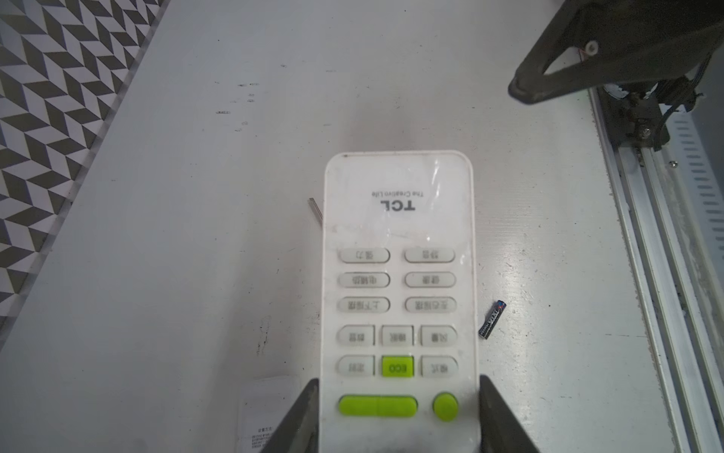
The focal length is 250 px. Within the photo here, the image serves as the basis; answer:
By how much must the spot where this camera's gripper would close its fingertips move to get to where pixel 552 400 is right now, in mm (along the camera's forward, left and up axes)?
(158, -164, -93)

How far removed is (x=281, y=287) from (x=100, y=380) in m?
0.20

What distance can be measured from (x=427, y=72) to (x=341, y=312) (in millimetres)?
406

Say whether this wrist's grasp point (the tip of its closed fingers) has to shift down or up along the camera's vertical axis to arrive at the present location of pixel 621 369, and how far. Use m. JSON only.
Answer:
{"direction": "down", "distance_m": 0.068}

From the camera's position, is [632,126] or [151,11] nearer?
[632,126]

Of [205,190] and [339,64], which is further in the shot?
[339,64]

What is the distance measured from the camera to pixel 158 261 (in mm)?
301

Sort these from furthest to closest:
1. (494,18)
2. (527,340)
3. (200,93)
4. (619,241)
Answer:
1. (494,18)
2. (200,93)
3. (619,241)
4. (527,340)

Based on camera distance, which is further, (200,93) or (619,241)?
(200,93)

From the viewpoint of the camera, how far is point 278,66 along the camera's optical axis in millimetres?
390

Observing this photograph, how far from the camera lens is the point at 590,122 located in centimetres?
35.5

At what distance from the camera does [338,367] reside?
8.5cm

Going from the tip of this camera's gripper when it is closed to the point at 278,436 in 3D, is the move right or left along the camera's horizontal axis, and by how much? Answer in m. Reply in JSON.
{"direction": "left", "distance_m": 0.027}

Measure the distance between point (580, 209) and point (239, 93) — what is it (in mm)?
491

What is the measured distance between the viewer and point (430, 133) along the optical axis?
1.150 feet

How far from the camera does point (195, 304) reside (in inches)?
11.18

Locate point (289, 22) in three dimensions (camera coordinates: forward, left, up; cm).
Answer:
(41.9, 16.2, 34.3)

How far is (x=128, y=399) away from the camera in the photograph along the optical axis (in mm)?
257

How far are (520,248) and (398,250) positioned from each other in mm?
261

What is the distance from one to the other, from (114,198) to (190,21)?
0.30m

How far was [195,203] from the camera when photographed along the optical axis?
322mm

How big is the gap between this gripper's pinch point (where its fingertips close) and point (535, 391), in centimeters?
23.5

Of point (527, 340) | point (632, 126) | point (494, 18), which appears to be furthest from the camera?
point (494, 18)

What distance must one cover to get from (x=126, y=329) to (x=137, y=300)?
0.096 feet

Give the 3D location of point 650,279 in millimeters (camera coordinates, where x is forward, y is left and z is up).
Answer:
(290, -301, -35)

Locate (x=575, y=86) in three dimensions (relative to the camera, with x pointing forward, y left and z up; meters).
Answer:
(0.108, -0.080, 0.063)

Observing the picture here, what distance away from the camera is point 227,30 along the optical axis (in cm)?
41.5
